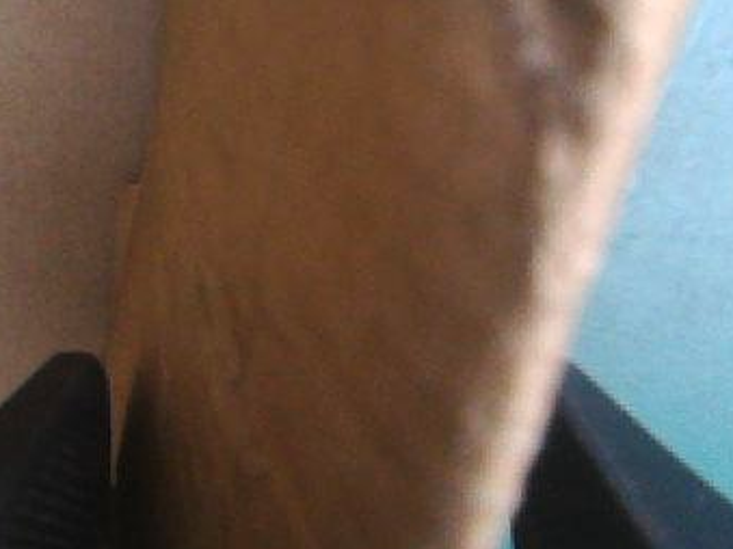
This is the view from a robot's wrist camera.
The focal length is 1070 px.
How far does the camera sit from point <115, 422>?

13.3 cm.

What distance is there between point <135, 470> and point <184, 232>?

2.9 cm.

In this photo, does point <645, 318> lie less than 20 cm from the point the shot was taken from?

Yes.

